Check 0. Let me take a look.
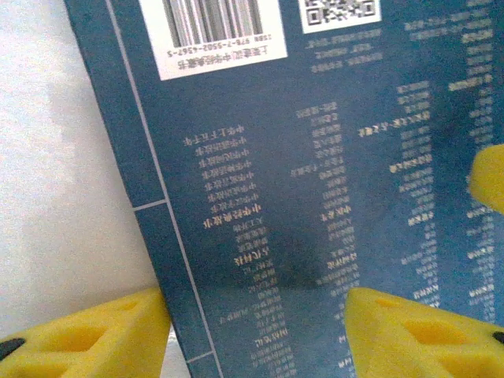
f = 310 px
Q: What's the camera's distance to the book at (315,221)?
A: ~8.9 cm
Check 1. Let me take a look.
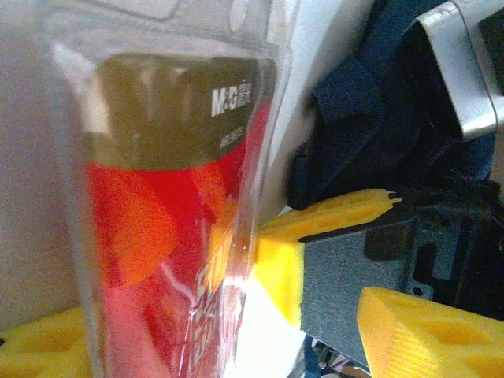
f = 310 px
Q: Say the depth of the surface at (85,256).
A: ~7.1 cm
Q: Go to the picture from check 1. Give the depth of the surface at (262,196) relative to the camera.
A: ~13.1 cm
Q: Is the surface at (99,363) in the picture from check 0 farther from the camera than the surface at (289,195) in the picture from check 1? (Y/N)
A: N
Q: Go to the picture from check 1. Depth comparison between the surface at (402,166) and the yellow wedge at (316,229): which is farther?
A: The surface at (402,166)
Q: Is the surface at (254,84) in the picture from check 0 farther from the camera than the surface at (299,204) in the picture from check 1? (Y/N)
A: N
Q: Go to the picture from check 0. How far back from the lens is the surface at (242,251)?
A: ~8.4 cm
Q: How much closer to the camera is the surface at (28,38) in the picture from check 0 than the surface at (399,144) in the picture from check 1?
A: 6.9 cm
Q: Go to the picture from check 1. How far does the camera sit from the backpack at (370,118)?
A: ~12.9 cm
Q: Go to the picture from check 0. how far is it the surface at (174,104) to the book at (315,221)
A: ~5.0 cm
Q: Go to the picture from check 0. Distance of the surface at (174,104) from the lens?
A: ~7.1 cm
